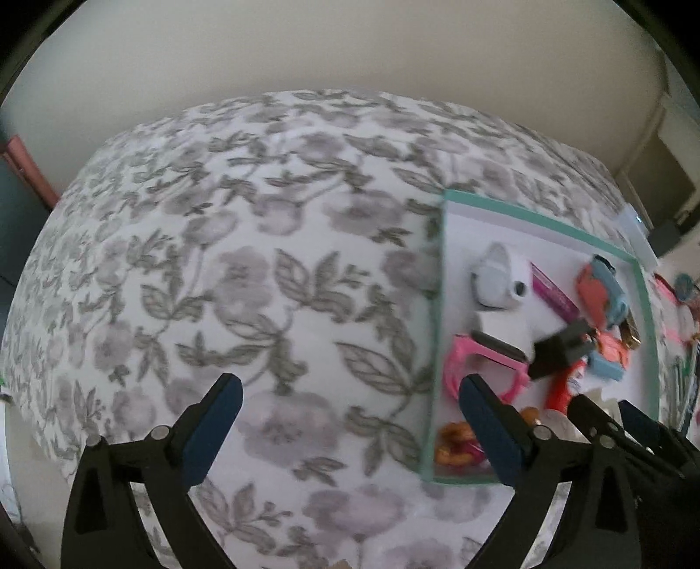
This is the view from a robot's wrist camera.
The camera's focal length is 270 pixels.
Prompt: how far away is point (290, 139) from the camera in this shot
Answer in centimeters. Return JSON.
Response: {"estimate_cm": 30}

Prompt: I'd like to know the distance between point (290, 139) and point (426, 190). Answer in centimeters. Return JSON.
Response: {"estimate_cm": 19}

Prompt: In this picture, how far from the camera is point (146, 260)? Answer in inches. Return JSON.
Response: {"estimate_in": 9}

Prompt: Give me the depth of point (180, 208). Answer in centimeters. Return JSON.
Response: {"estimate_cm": 26}

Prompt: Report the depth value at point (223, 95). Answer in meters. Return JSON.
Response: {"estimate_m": 0.39}

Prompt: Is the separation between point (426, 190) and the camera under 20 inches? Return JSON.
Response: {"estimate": true}

